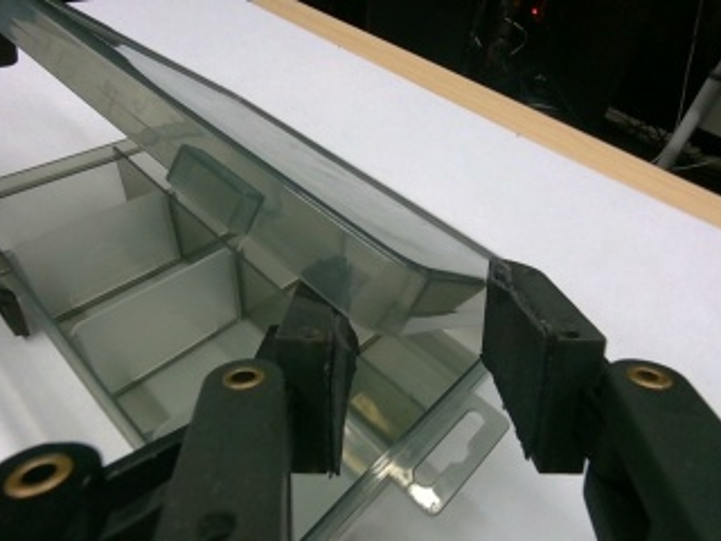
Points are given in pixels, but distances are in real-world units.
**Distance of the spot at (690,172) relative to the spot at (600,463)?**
185.4 cm

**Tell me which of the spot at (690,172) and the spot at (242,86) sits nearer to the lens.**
the spot at (242,86)

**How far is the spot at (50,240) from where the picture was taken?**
18.7 cm

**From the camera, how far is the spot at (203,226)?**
20.3 cm

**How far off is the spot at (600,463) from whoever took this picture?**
6.8 cm

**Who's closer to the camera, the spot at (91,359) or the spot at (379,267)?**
the spot at (379,267)

